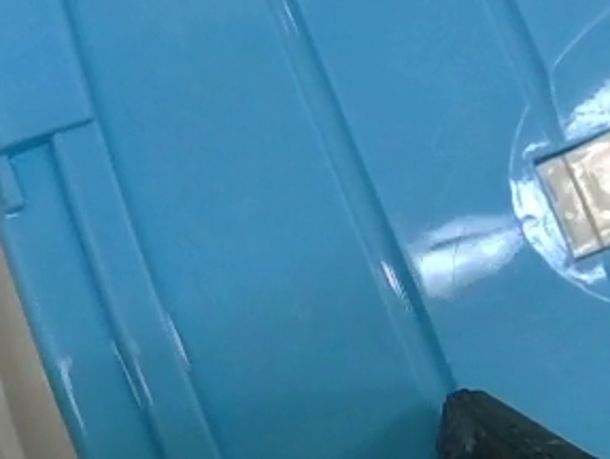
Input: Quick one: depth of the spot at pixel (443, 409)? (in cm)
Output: about 15.3 centimeters
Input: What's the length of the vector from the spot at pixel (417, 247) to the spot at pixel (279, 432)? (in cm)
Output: about 4.3 centimeters
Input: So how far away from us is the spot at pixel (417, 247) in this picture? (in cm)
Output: about 15.9 centimeters
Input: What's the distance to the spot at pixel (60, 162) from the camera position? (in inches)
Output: about 5.7 inches
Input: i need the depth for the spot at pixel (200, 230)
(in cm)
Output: about 15.2 centimeters
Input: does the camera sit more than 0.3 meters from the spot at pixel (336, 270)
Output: no
